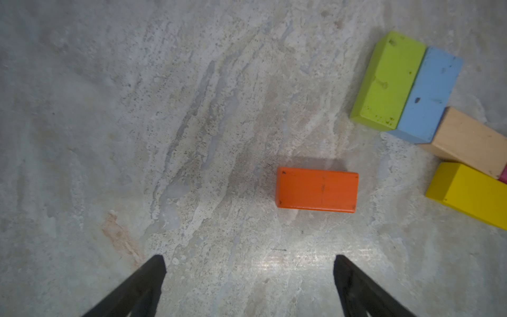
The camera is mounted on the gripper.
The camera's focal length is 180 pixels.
Query: Can I get the width of the dull blue block seen at (x=441, y=65)?
A) 5.4 cm
B) 2.8 cm
Result: B) 2.8 cm
Query: How long is it, the orange block seen at (x=312, y=189)?
A) 3.0 cm
B) 6.1 cm
Result: B) 6.1 cm
Query: Before I do anything, I need to know how wide the orange block seen at (x=312, y=189) is.
A) 2.8 cm
B) 1.7 cm
C) 0.6 cm
D) 1.0 cm
Result: A) 2.8 cm
Query: What's the depth to the dull blue block seen at (x=441, y=65)?
A) 7.7 cm
B) 12.8 cm
C) 4.7 cm
D) 21.2 cm
Result: B) 12.8 cm
